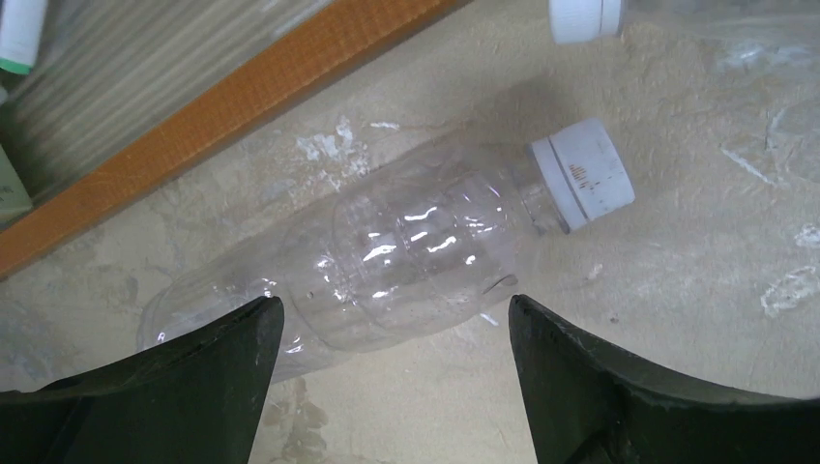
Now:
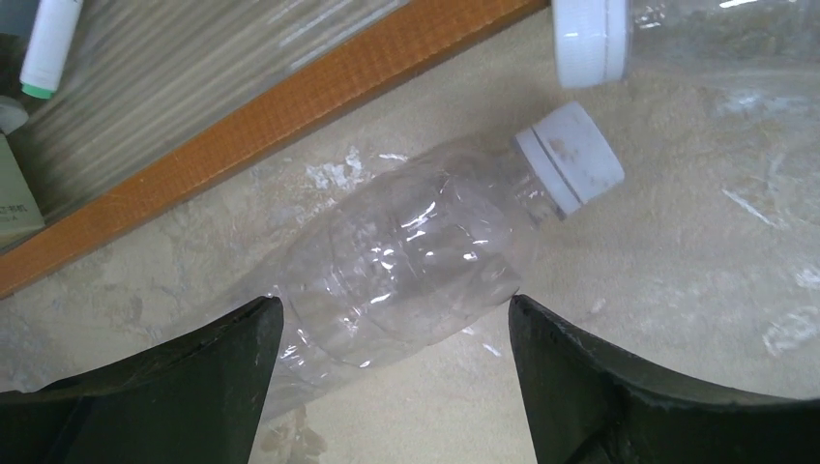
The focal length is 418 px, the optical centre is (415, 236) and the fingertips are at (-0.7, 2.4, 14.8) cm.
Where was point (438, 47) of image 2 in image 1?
[427, 6]
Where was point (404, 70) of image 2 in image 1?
[392, 31]
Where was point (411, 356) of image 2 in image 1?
[411, 338]
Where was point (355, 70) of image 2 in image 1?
[342, 33]
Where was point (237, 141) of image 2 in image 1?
[224, 113]
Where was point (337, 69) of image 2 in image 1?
[324, 32]
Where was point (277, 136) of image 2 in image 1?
[264, 106]
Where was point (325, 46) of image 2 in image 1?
[310, 10]
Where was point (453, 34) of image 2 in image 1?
out of view
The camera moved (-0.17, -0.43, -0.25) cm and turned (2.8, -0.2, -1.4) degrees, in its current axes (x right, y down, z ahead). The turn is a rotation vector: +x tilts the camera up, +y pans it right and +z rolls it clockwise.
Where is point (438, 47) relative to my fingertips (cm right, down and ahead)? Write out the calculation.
Match in image 1: (427, 6)
Lens distortion: small, but the parallax is too slight for a reliable depth
Depth by eye ≈ 14.2 cm
Right of the camera = (x - centre x) * depth / focal length = (438 - 415) * 14.2 / 418 = 0.8 cm
Down from the camera = (y - centre y) * depth / focal length = (47 - 236) * 14.2 / 418 = -6.4 cm
Offset = (right, down, depth) - fingertips = (0.8, -6.4, 14.2) - (-0.7, 2.4, 14.8) = (1.5, -8.8, -0.6) cm
Would the fingertips close on that exact spot? no
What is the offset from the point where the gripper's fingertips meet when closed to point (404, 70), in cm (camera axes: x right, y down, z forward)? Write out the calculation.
Match in image 1: (392, 31)
Lens distortion: small
Without the rotation = (392, 31) rotated by (-2.8, 0.2, 1.4) degrees = (399, 55)
Parallax in y = 55 - 70 = -15 px
Pixels from centre = 55 - 236 = -181 px
Depth = (focal length * move down - pixels from centre * move ahead) / parallax = (418 * (-0.43) - (-181) * (-0.25)) / (-15) = (-179.74 - 45.25) / (-15) = -224.99 / (-15) = 15.0 cm
Right of the camera = (x - centre x) * depth / focal length = (404 - 415) * 15.0 / 418 = -0.4 cm
Down from the camera = (y - centre y) * depth / focal length = (70 - 236) * 15.0 / 418 = -6.0 cm
Offset = (right, down, depth) - fingertips = (-0.4, -6.0, 15.0) - (-0.7, 2.4, 14.8) = (0.3, -8.4, 0.2) cm
Would the fingertips close on that exact spot? no
